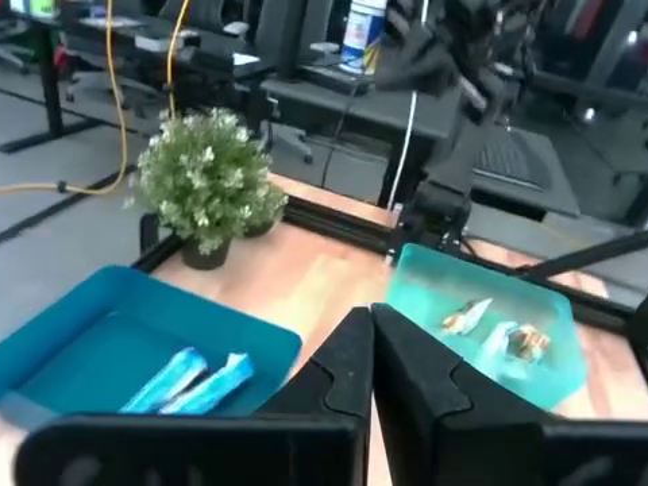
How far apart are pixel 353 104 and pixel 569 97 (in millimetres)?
3161

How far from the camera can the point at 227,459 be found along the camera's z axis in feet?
0.114

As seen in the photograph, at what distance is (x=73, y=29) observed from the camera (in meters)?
2.047

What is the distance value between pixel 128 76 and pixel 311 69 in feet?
10.868

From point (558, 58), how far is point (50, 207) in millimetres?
3620

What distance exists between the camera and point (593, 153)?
3.611 m

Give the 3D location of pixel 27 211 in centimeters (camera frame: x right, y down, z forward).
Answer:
(-147.1, -15.7, 211.9)

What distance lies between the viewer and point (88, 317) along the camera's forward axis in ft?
1.625

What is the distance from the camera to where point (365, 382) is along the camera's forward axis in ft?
0.217

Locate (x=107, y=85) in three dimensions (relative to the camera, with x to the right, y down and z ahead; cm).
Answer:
(-183.7, -133.3, 365.1)

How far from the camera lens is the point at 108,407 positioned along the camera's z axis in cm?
43.0

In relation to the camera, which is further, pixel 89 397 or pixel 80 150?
pixel 80 150

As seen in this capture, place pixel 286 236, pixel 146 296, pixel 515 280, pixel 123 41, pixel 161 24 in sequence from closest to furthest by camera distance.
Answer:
pixel 146 296 → pixel 515 280 → pixel 286 236 → pixel 123 41 → pixel 161 24

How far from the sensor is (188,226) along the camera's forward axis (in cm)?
53.0

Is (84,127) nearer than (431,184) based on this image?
No

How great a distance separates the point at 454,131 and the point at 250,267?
397 millimetres

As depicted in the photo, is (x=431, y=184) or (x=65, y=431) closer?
(x=65, y=431)

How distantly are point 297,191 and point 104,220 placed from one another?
65.56 inches

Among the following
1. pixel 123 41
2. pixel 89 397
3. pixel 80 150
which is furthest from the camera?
pixel 80 150

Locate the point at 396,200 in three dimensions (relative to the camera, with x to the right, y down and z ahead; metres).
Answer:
(0.168, -0.099, 1.029)

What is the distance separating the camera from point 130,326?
52.2 cm

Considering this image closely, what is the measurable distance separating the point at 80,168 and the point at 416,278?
2514 millimetres

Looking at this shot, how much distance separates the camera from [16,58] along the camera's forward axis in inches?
146.60
